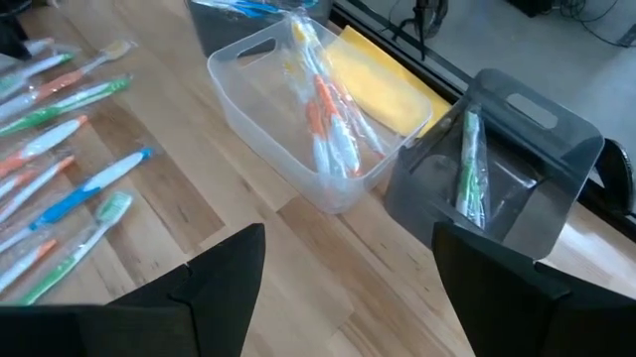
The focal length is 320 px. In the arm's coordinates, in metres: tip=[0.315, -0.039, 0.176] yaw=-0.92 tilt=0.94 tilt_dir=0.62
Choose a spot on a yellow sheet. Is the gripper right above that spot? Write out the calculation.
Yellow sheet: pixel (378, 80)
Going straight down, the gripper lands at: (325, 323)
Offset right in the picture ≈ 0.069 m
Offset up in the picture ≈ 0.302 m
Picture right, in the arm's axes = (cos(yaw), sin(yaw)) = (cos(-0.92), sin(-0.92)) = (0.606, -0.796)
Picture up, in the arm's axes = (-sin(yaw), cos(yaw)) = (0.796, 0.606)
Move = offset right · picture right + offset up · picture up = 0.069 · (0.606, -0.796) + 0.302 · (0.796, 0.606) = (0.282, 0.128) m
New position = tip + move = (0.315, -0.039) + (0.282, 0.128) = (0.597, 0.089) m
Length of the move = √(0.282² + 0.128²) = 0.310 m
Lined up (within 0.02 m)? 0.310 ≥ 0.02, so no
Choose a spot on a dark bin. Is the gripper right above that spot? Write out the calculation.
Dark bin: pixel (497, 178)
Going straight down, the gripper lands at: (325, 323)
Offset right in the picture ≈ 0.197 m
Offset up in the picture ≈ 0.157 m
Picture right, in the arm's axes = (cos(yaw), sin(yaw)) = (cos(-0.92), sin(-0.92)) = (0.606, -0.796)
Picture up, in the arm's axes = (-sin(yaw), cos(yaw)) = (0.796, 0.606)
Move = offset right · picture right + offset up · picture up = 0.197 · (0.606, -0.796) + 0.157 · (0.796, 0.606) = (0.244, -0.062) m
New position = tip + move = (0.315, -0.039) + (0.244, -0.062) = (0.559, -0.101) m
Length of the move = √(0.244² + (-0.062)²) = 0.252 m
Lined up (within 0.02 m)? 0.252 ≥ 0.02, so no
